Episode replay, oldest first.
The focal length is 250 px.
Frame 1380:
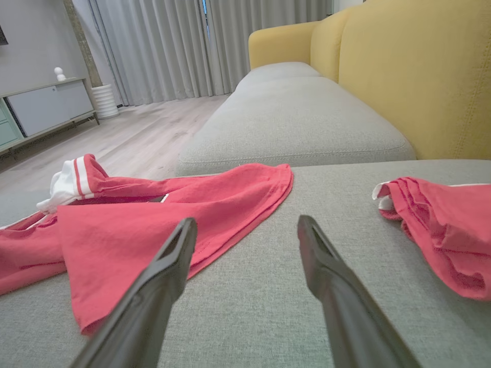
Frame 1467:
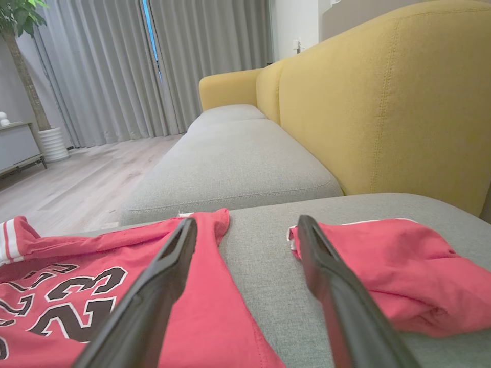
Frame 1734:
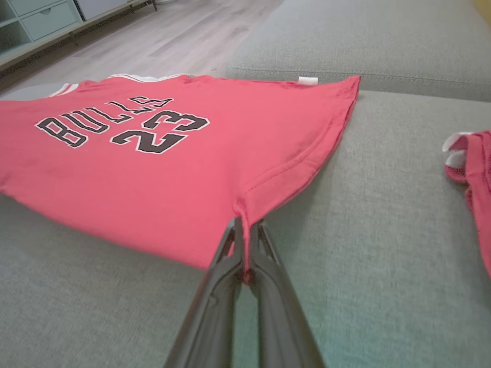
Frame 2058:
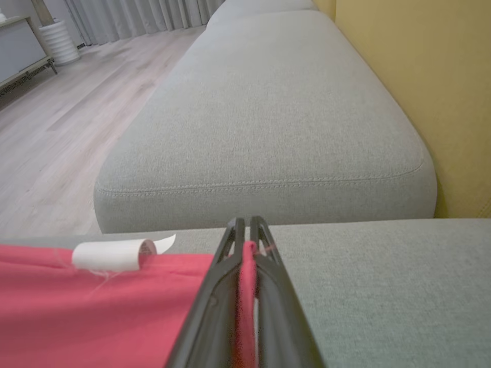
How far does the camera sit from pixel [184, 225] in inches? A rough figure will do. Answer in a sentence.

By my estimate, pixel [184, 225] is 15 inches from the camera.

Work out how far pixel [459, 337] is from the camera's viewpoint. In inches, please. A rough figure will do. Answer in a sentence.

The estimated depth of pixel [459, 337] from the camera is 6 inches.

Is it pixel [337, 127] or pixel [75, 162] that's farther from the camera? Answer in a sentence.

From the camera's viewpoint, the farther of pixel [337, 127] and pixel [75, 162] is pixel [75, 162].

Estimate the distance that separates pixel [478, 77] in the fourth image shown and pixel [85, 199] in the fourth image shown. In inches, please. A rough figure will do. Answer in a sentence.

Going straight from pixel [478, 77] in the fourth image shown to pixel [85, 199] in the fourth image shown covers 43 inches.

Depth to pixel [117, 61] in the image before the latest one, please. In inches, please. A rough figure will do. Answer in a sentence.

The camera sees pixel [117, 61] in the image before the latest one at a depth of 67 inches.

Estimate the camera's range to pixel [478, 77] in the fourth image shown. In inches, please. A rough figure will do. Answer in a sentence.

The camera is separated from pixel [478, 77] in the fourth image shown by 12 inches.

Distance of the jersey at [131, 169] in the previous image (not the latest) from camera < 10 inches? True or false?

True

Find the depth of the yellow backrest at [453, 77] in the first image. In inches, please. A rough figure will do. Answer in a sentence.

The depth of the yellow backrest at [453, 77] in the first image is 18 inches.

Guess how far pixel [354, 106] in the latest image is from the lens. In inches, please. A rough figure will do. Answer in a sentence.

From the lens, pixel [354, 106] in the latest image is about 17 inches away.

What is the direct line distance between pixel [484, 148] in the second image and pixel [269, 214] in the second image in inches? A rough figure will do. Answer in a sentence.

Measured in 3D, the distance from pixel [484, 148] in the second image to pixel [269, 214] in the second image is 19 inches.

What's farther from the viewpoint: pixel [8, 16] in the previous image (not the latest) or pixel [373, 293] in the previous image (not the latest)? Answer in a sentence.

Of pixel [8, 16] in the previous image (not the latest) and pixel [373, 293] in the previous image (not the latest), the one with the larger depth is pixel [8, 16] in the previous image (not the latest).

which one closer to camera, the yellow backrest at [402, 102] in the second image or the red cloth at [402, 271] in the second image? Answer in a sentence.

Depth-wise, of the yellow backrest at [402, 102] in the second image and the red cloth at [402, 271] in the second image, the nearer is the red cloth.

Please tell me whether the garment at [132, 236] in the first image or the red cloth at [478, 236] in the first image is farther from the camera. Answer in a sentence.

From the camera's viewpoint, the farther of the garment at [132, 236] in the first image and the red cloth at [478, 236] in the first image is the garment.

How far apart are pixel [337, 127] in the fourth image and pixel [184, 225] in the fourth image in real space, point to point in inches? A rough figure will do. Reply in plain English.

Straight-line distance, pixel [337, 127] in the fourth image to pixel [184, 225] in the fourth image: 11 inches.

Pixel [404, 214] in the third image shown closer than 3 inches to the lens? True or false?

False

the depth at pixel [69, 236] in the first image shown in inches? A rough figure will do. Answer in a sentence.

The distance between the lens and pixel [69, 236] in the first image shown is 9 inches.

